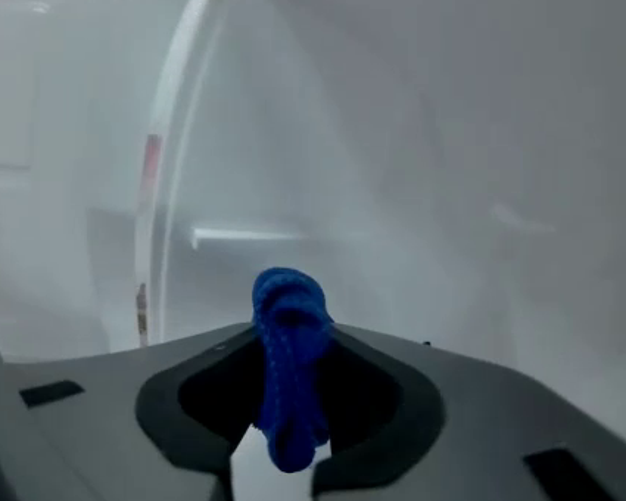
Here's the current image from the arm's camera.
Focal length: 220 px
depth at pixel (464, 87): 11.4 cm
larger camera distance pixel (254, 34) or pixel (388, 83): Pixel (388, 83)
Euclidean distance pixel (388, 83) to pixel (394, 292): 16.0 cm
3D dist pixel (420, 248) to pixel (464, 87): 12.4 cm
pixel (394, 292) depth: 18.4 cm
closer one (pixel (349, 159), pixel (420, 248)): Pixel (349, 159)
